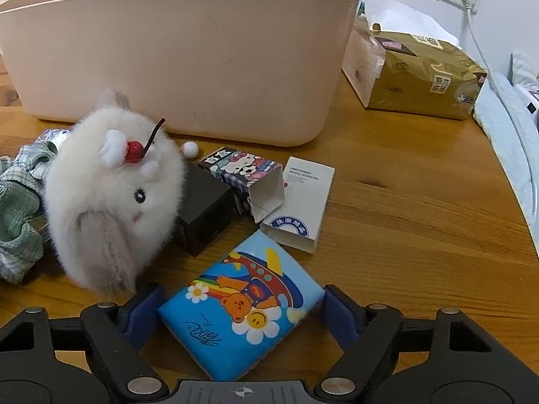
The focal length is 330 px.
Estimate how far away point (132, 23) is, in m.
0.159
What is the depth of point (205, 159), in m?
0.196
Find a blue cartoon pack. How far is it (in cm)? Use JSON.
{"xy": [232, 315], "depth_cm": 11.8}
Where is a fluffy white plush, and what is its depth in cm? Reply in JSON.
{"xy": [110, 212], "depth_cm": 13.1}
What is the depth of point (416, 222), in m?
0.204
